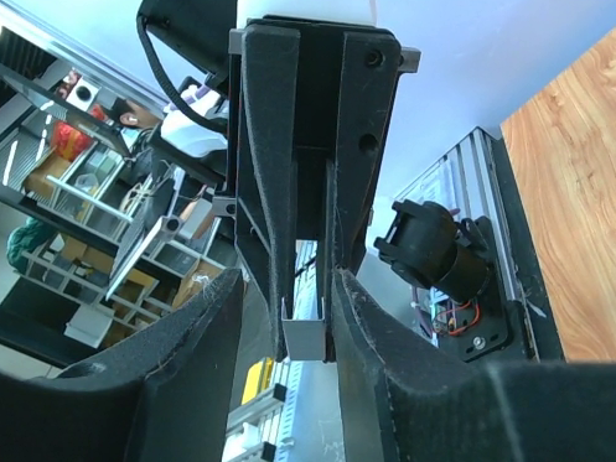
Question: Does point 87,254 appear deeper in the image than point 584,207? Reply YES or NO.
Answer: YES

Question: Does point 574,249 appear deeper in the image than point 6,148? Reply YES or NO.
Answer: NO

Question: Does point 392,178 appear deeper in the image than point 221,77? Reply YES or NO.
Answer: YES

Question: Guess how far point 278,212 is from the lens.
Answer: 17.7 cm

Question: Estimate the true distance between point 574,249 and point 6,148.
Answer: 445.7 cm

